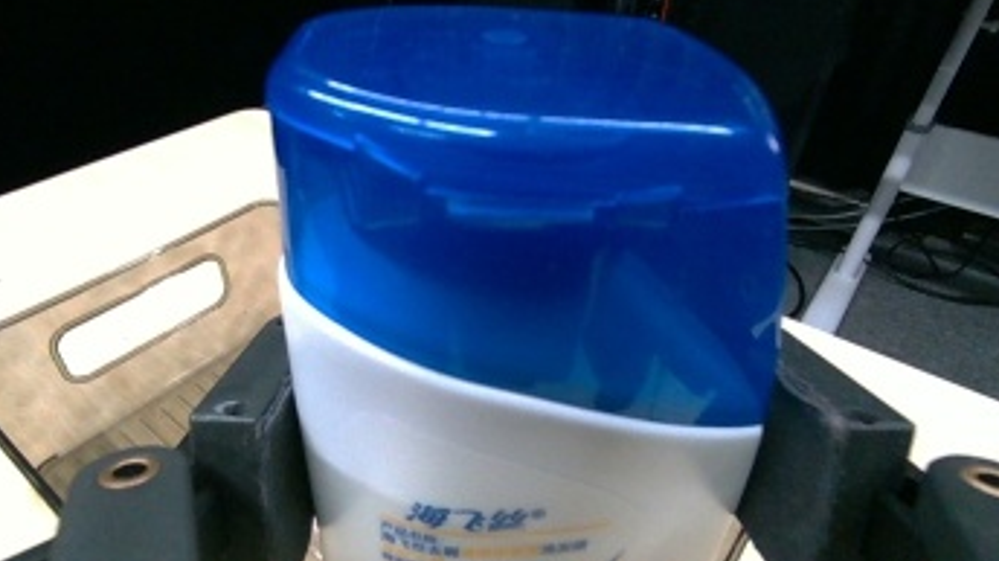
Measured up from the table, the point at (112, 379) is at 2.6cm.
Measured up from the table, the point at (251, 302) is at 2.3cm.
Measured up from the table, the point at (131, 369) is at 2.5cm.
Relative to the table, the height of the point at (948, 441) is 0.0cm.
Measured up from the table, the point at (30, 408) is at 3.5cm.
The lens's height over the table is 24.0cm.
